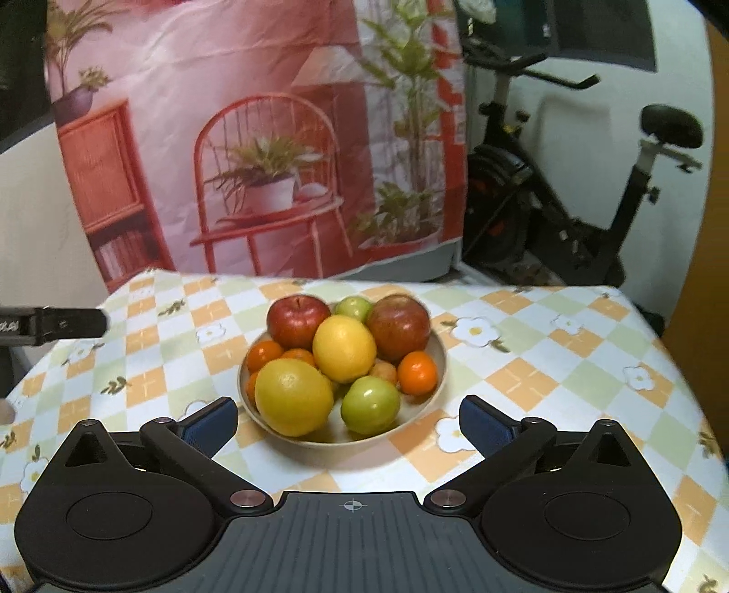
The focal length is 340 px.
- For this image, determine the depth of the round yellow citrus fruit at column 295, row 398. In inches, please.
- About 9.3in
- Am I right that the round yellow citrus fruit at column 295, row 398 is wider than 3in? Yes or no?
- No
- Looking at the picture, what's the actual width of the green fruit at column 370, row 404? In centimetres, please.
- About 4.2cm
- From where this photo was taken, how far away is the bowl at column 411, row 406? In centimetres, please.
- About 27.5cm
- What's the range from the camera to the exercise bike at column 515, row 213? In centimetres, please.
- About 108.6cm
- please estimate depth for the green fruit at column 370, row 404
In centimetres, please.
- About 24.4cm
